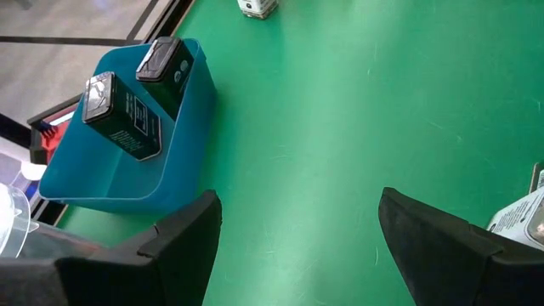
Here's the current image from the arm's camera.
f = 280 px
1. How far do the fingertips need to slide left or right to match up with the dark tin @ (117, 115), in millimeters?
left by 161 millimeters
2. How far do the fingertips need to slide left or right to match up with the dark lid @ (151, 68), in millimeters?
left by 130 millimeters
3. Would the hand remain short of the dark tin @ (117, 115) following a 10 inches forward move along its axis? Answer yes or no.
no
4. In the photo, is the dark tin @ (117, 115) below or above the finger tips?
above
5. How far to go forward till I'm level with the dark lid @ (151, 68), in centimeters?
18.1 centimeters
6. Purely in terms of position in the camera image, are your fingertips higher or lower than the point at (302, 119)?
lower
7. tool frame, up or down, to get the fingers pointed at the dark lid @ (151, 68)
up
